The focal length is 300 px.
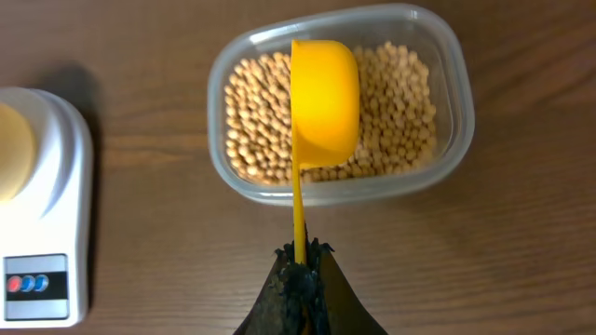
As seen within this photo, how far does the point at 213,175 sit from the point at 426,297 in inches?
7.73

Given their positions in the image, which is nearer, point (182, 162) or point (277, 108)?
point (277, 108)

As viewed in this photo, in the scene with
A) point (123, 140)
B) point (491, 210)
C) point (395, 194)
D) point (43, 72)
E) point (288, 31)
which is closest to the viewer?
point (395, 194)

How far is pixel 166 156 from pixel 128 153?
0.04 metres

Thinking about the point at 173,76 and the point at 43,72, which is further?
the point at 43,72

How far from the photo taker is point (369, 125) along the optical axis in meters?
0.21

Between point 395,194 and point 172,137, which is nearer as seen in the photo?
point 395,194

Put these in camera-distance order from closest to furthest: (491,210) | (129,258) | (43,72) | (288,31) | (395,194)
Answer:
(395,194) < (288,31) < (491,210) < (129,258) < (43,72)

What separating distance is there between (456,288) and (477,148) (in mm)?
106

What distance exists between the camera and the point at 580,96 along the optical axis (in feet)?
0.74

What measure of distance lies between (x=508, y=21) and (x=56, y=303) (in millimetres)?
447

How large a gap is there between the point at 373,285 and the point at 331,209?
0.07 meters

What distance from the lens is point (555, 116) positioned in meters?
0.23

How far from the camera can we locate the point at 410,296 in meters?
0.22

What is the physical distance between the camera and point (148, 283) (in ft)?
0.86

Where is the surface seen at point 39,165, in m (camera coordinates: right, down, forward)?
(-0.220, -0.001, 0.258)

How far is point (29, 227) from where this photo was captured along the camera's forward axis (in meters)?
0.27

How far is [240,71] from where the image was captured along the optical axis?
20.8 centimetres

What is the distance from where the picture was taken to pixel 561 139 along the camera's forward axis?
0.730ft

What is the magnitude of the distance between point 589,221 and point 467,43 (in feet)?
0.52

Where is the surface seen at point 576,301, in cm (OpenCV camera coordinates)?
(19.0, 9.2, 20.3)

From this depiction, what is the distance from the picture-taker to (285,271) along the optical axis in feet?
0.25

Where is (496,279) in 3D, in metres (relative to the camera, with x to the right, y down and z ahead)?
(0.144, 0.081, 0.213)
